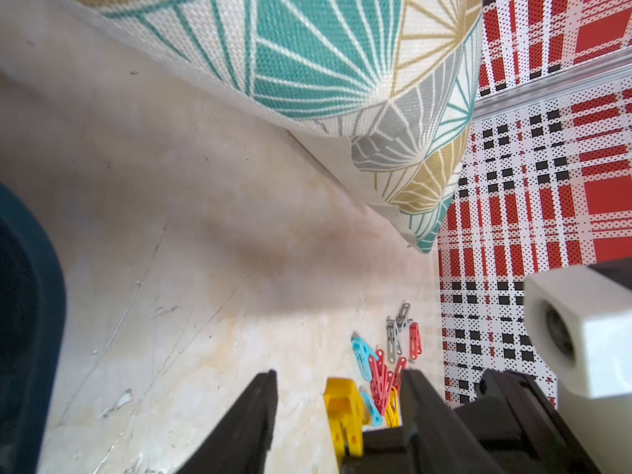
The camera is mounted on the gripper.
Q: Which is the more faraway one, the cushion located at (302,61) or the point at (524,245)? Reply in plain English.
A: Between the cushion located at (302,61) and the point at (524,245), the greater distance from the camera belongs to the point at (524,245).
